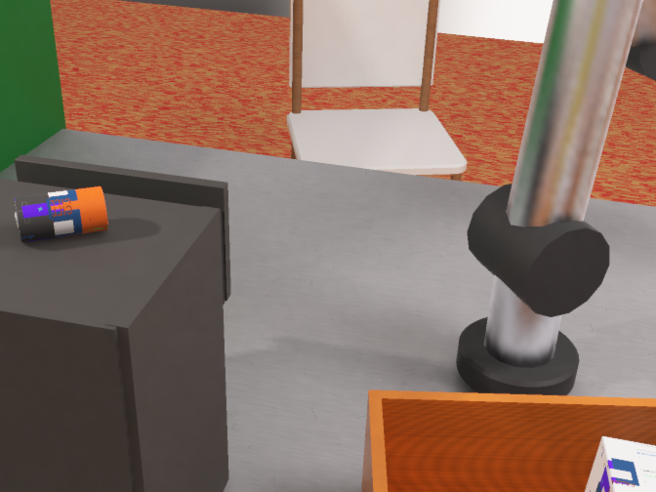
Operator: What depth does the camera see the battery at (61, 214) at?
Options: 326 mm | 175 mm | 611 mm
Robot: 611 mm
Operator: What depth does the camera see the spot at (553, 324) at?
Options: 463 mm | 235 mm | 912 mm | 1794 mm
Robot: 912 mm
Operator: What depth does the camera see the spot at (157, 154) at?
Options: 756 mm | 1060 mm | 539 mm | 1485 mm
Robot: 1485 mm
Operator: What depth does the camera see the spot at (188, 453) at?
Options: 202 mm | 373 mm | 688 mm
Robot: 688 mm
